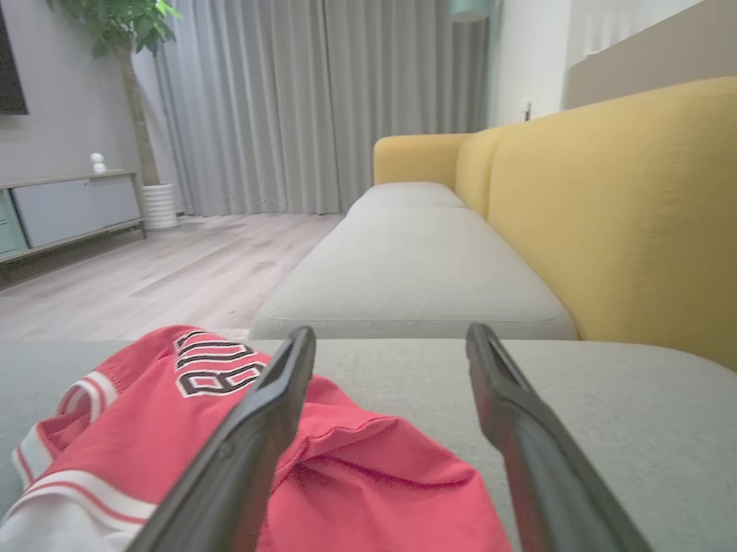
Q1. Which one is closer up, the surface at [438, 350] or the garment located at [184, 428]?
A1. the garment located at [184, 428]

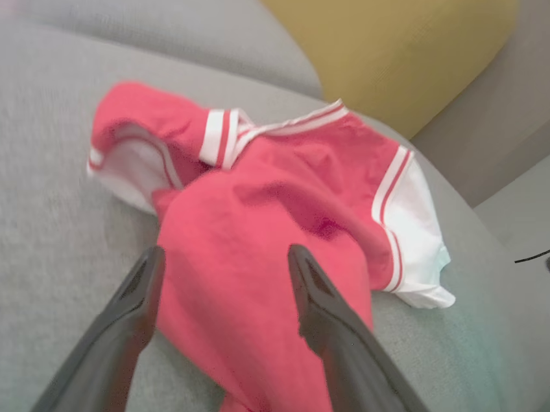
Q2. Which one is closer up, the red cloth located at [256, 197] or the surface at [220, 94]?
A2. the red cloth located at [256, 197]

